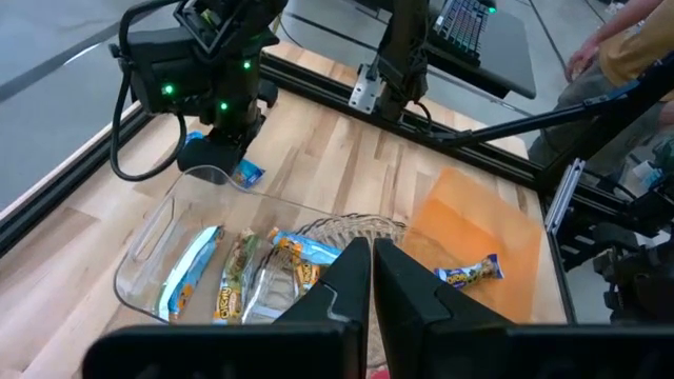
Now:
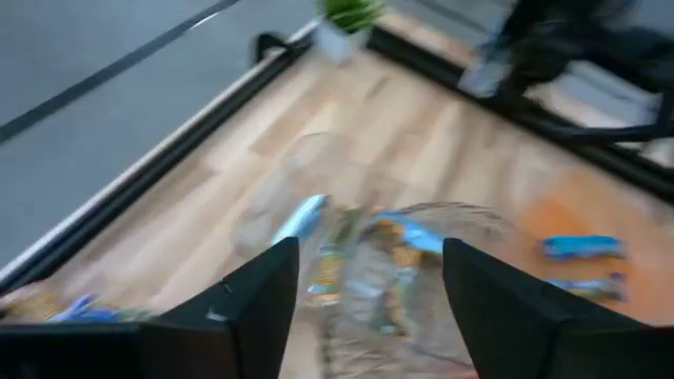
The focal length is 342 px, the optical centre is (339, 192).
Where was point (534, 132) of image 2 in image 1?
[415, 140]
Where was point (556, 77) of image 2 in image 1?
[422, 92]
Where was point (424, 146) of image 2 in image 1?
[317, 165]
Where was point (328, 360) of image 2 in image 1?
out of view
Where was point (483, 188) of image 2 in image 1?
[375, 197]
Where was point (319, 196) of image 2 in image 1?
[213, 228]
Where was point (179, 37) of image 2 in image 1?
[54, 72]
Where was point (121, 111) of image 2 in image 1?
out of view
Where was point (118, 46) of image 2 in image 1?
out of view
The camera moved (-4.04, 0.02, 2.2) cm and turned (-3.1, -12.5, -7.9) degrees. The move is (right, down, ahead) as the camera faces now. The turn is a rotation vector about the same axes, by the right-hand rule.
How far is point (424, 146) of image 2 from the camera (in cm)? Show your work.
Match in image 1: (317, 165)
Lens distortion: small
Without the rotation = (317, 165) rotated by (3.1, 12.5, 7.9) degrees = (397, 148)
Shift in x = 397 - 424 = -27 px
Pixels from centre = 397 - 339 = 58 px
Depth = (focal length × move right - pixels from centre × move ahead) / shift = (342 × (-4.04) - 58 × 2.2) / (-27) = (-1381.68 - 127.6) / (-27) = -1509.28 / (-27) = 55.9 cm
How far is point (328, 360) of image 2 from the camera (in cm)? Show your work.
Match in image 1: out of view, so can't triangulate
Depth by eye ≈ 34.9 cm
